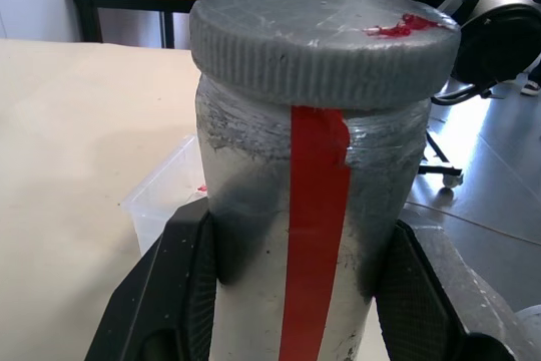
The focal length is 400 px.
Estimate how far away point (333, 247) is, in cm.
7.2
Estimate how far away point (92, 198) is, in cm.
29.4
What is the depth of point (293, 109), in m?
0.061
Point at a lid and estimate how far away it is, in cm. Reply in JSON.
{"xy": [296, 44], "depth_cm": 5.7}
